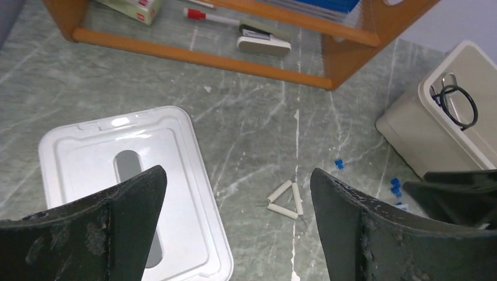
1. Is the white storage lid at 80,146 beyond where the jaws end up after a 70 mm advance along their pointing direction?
yes
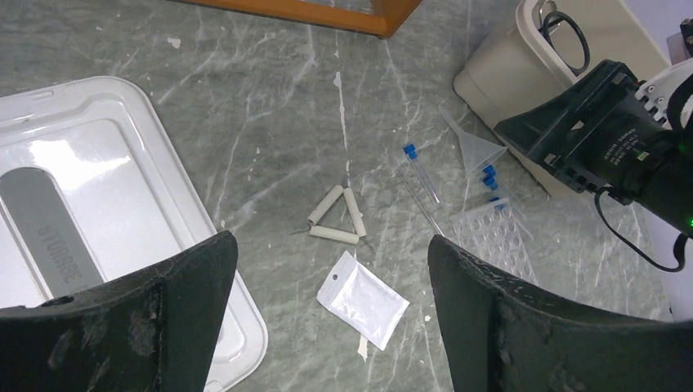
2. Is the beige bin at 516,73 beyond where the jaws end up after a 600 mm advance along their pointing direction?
no
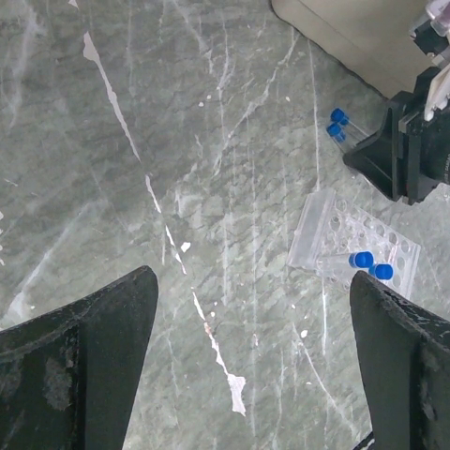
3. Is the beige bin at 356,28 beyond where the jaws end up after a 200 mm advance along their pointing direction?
yes
